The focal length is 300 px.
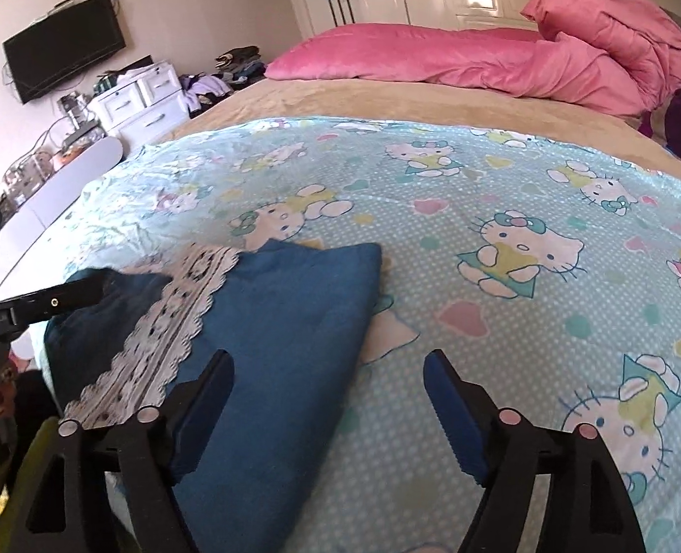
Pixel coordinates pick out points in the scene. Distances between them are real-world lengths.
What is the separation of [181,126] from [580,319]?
3.898 ft

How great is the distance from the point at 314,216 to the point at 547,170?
0.925 feet

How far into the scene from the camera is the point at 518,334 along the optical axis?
167 mm

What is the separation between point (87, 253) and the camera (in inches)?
15.16

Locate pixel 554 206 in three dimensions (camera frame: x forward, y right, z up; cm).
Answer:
(24.2, 21.5, 7.0)

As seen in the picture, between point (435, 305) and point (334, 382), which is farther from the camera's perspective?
point (435, 305)

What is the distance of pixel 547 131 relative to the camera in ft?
1.233

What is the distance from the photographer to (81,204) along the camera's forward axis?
0.607 meters

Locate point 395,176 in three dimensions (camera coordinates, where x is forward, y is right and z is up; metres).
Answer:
(0.326, 0.062, 0.113)

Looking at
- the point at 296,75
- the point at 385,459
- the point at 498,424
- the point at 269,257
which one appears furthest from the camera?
the point at 296,75

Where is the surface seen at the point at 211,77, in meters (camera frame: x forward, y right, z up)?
(1.588, -0.855, 1.354)

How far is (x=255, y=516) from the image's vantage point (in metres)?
0.115

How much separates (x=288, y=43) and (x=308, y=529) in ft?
11.657

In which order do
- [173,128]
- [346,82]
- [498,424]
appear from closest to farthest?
[498,424] → [346,82] → [173,128]

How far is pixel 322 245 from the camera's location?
266 millimetres

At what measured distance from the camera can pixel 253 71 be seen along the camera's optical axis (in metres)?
1.923

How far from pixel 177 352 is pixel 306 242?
0.485ft

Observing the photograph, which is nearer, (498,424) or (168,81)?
(498,424)

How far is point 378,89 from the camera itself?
2.170ft

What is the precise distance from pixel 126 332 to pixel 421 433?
0.251 m

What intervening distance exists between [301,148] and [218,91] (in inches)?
65.38

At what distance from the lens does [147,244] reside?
13.82 inches
